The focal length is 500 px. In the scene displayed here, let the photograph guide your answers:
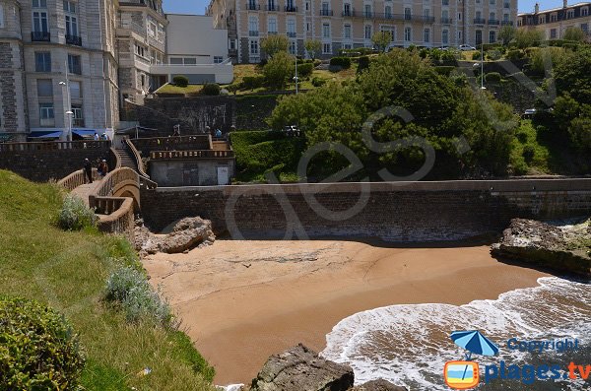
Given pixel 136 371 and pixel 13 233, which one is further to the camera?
pixel 13 233

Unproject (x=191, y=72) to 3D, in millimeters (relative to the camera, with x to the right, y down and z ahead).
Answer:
(-10542, -12490, 50750)

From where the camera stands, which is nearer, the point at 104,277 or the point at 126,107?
the point at 104,277

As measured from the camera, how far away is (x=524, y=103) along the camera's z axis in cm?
4450

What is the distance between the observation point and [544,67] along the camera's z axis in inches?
1818

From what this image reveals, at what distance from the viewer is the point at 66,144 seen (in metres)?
28.1

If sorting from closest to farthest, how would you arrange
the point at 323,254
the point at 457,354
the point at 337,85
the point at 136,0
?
1. the point at 457,354
2. the point at 323,254
3. the point at 337,85
4. the point at 136,0

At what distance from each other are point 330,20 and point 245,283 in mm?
49905

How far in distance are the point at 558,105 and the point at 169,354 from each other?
36.5m

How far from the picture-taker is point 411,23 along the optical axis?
64.1 metres

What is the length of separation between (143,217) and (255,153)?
12.4m

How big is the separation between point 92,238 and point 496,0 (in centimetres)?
7138

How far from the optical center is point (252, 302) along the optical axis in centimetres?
1600

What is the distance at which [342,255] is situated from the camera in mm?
20984

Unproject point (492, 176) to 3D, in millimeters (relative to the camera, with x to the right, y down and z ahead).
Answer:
(12817, -1215, 32469)

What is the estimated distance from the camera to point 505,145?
32.2 meters

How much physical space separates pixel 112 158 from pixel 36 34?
40.5 ft

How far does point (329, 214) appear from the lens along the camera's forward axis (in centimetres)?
2395

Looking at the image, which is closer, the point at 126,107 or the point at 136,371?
the point at 136,371

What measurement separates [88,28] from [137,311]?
1285 inches

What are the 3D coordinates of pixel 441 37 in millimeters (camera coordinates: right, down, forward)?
(19389, -20890, 66312)

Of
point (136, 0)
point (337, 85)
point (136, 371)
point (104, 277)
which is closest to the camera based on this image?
point (136, 371)

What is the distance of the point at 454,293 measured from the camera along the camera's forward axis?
17.1 meters
